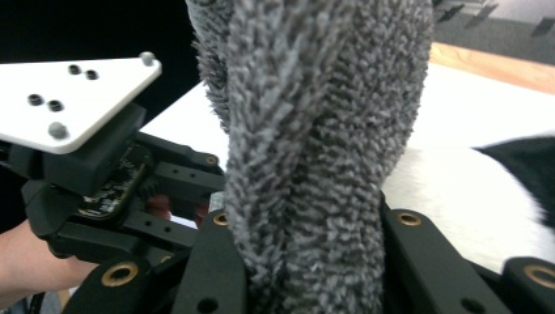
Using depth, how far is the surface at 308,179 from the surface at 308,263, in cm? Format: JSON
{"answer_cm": 1.8}
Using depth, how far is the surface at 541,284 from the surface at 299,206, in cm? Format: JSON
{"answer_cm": 5.0}
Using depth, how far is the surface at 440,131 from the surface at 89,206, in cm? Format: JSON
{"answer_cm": 32.1}
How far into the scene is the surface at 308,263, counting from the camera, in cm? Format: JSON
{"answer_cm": 6.2}
